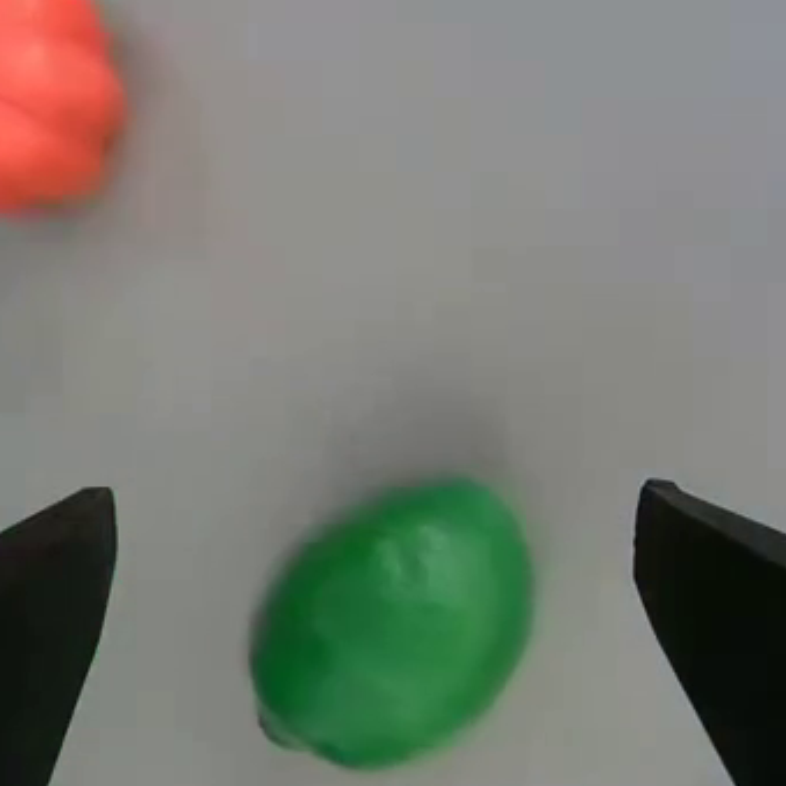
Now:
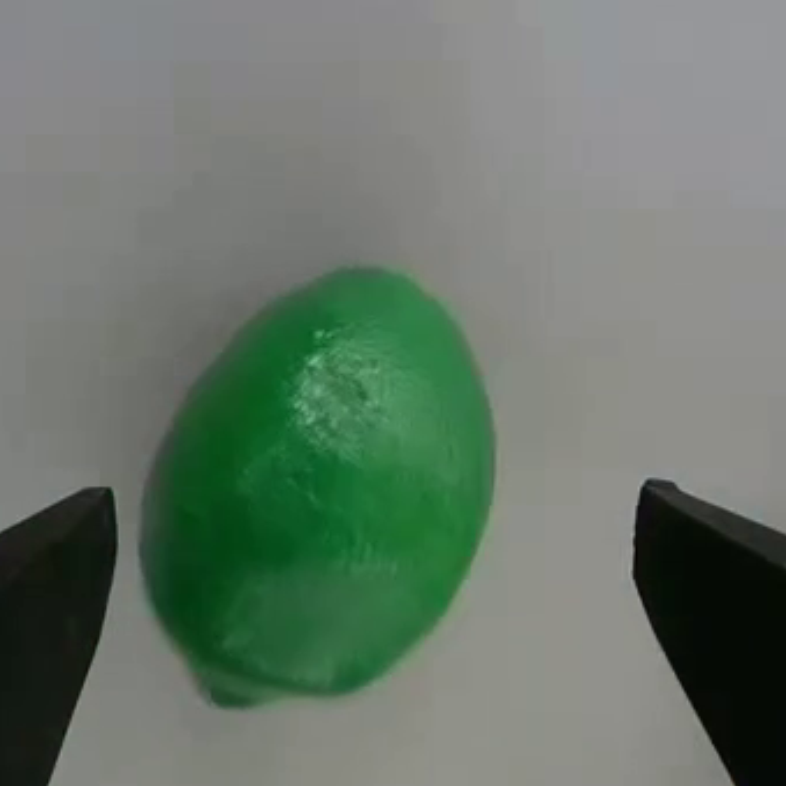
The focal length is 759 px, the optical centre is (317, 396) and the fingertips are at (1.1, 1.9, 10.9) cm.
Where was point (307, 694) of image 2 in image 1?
[336, 762]
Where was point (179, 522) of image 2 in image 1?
[276, 628]
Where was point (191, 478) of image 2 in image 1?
[288, 600]
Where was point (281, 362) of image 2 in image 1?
[376, 525]
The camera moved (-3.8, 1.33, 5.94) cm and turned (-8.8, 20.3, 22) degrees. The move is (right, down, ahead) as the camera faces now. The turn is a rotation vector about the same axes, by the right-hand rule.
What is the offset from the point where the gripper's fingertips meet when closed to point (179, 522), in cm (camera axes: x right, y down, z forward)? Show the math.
In image 1: (276, 628)
Lens distortion: small
With the camera's turn undone = (276, 628) rotated by (8.8, -20.3, -22) degrees = (77, 568)
Disparity in x = 77 - 179 = -102 px
Pixels from centre = 77 - 317 = -240 px
Depth = (focal length · move right - pixels from centre · move ahead) / disparity = (759 · (-3.8) - (-240) · 5.94) / (-102) = (-2884.2 - (-1425.6)) / (-102) = -1458.6 / (-102) = 14.3 cm
Right of the camera = (x - centre x) · depth / focal length = (179 - 317) · 14.3 / 759 = -2.6 cm
Down from the camera = (y - centre y) · depth / focal length = (522 - 396) · 14.3 / 759 = 2.4 cm
Offset = (right, down, depth) - fingertips = (-2.6, 2.4, 14.3) - (1.1, 1.9, 10.9) = (-3.7, 0.5, 3.4) cm
Between the fingers? no
